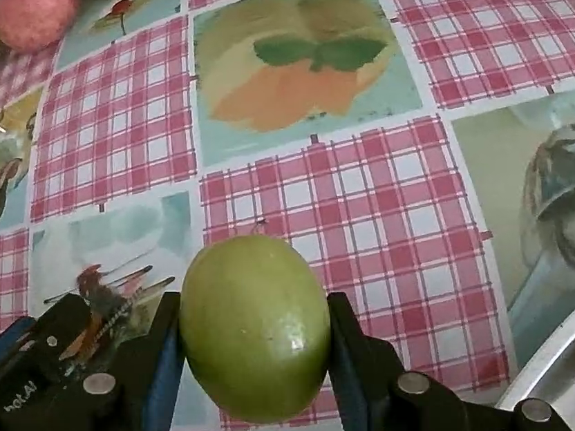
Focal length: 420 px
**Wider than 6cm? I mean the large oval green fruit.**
no

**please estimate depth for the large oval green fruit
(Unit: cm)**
9.4cm

